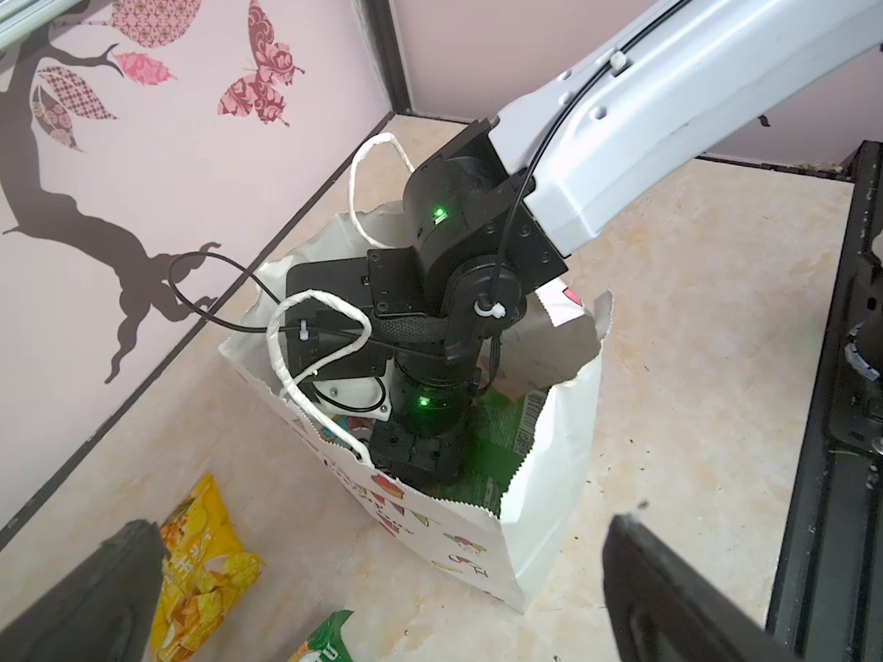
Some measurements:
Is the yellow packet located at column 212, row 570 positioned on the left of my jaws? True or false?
true
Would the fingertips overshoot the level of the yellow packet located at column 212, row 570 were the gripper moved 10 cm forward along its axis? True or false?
false
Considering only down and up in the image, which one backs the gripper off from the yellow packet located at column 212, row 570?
up
